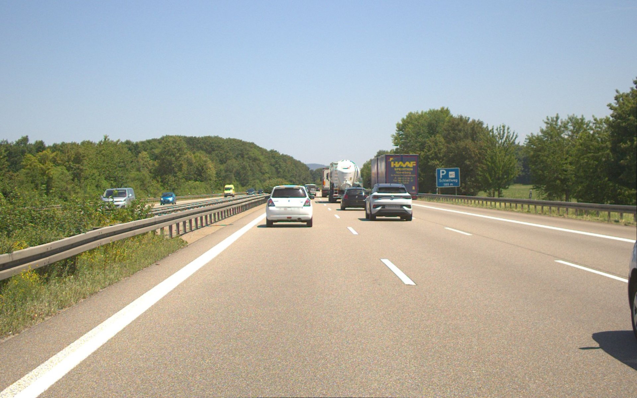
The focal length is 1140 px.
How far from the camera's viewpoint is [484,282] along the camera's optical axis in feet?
58.7

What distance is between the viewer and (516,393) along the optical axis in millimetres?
8406

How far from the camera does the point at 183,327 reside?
12.1 m

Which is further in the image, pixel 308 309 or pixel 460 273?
pixel 460 273

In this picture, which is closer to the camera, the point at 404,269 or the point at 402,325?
the point at 402,325

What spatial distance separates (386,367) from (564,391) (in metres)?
1.62

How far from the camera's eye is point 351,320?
12.8 metres

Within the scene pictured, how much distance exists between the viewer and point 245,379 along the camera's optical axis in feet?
29.5

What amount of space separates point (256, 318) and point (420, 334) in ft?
7.39

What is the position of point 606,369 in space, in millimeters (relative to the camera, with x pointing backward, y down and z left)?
(-9473, 1448, -2421)

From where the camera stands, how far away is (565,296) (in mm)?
15826

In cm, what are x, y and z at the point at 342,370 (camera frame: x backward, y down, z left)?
(-946, 145, -22)

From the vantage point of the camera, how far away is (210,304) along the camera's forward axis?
14.5 meters

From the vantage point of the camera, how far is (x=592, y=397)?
8391mm

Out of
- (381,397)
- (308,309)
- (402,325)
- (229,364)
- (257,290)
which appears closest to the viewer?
(381,397)

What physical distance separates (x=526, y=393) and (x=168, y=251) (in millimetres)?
15931

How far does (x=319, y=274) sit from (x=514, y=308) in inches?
223

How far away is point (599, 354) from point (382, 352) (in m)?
1.98

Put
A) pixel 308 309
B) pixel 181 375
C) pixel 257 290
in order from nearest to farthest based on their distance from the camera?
pixel 181 375 → pixel 308 309 → pixel 257 290

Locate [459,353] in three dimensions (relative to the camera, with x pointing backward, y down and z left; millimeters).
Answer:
(-10398, 1436, -1311)

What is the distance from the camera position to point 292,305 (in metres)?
14.4

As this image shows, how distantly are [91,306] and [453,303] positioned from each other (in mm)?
4621

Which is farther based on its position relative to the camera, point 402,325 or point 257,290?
point 257,290
